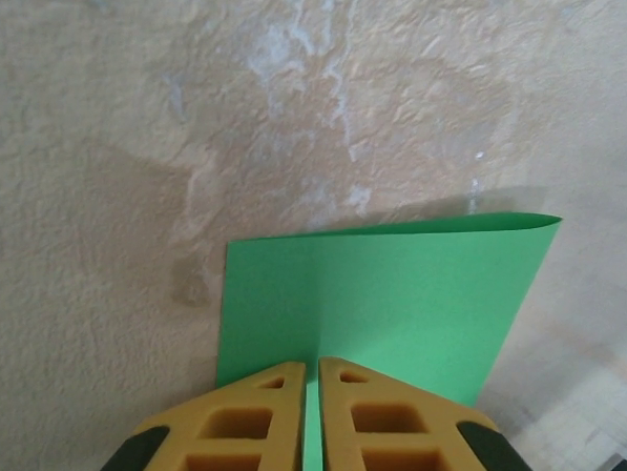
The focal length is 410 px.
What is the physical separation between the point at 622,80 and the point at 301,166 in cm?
10.7

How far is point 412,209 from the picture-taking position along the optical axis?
9.2cm

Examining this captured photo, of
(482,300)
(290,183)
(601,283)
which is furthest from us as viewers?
(601,283)

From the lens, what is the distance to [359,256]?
8.5 centimetres

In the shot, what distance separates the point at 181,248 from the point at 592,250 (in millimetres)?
160

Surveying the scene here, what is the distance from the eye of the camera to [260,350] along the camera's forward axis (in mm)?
83

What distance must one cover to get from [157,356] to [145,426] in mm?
11

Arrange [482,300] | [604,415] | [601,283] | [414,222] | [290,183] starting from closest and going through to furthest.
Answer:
[290,183], [414,222], [482,300], [601,283], [604,415]

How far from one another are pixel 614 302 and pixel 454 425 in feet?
0.615

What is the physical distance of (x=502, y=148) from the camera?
0.100m

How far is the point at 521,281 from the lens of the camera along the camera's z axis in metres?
0.125

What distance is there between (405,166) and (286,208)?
0.028 meters

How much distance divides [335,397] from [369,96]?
0.176 ft

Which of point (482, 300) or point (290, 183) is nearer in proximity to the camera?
point (290, 183)

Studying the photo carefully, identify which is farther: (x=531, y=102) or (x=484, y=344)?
(x=484, y=344)

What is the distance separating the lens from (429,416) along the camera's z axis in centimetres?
6.6

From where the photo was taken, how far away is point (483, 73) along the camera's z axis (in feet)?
0.281

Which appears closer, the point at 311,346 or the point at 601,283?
the point at 311,346

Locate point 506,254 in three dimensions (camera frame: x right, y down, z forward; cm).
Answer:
(5.3, 0.5, 11.3)

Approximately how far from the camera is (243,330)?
79mm

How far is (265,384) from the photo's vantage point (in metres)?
0.080

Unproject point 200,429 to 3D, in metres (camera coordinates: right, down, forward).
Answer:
(-0.018, 0.031, 0.065)

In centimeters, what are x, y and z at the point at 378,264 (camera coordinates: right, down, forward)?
(1.4, 0.6, 8.9)
